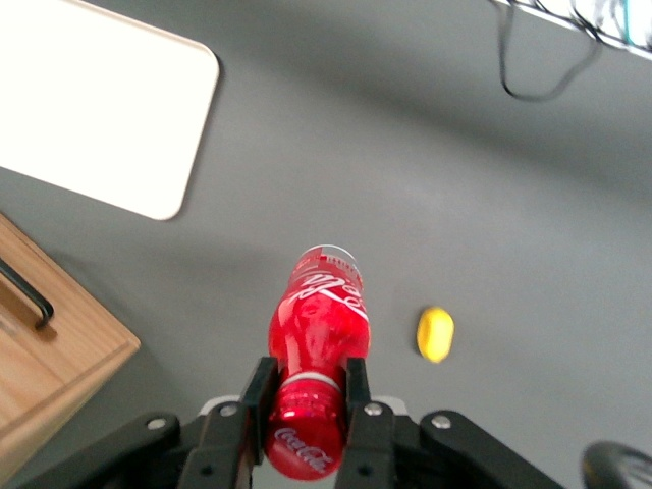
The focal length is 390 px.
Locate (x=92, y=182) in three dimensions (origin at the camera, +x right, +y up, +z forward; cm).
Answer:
(-37.1, 9.6, 60.5)

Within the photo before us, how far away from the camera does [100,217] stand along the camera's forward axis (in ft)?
2.02

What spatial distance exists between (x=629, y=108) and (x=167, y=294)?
77.2 centimetres

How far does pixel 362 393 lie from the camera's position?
0.395ft

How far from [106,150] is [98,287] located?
220 millimetres

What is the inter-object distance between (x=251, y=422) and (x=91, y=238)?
2.048 ft

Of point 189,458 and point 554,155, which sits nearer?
point 189,458

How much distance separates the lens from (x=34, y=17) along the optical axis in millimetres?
570

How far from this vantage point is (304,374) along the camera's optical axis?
0.454 ft

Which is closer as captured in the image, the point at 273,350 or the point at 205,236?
the point at 273,350

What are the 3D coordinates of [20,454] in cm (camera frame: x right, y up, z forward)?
(-35.5, -24.0, 44.6)

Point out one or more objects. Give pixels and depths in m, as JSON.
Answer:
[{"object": "bottle", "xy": [320, 312], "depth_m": 0.176}]

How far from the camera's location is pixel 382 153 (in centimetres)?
59.8

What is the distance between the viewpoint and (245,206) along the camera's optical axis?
2.004 ft

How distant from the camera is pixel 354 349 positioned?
168 mm

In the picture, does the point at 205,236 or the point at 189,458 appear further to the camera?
the point at 205,236

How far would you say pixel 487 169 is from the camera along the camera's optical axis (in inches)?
23.69

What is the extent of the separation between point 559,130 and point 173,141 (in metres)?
0.59
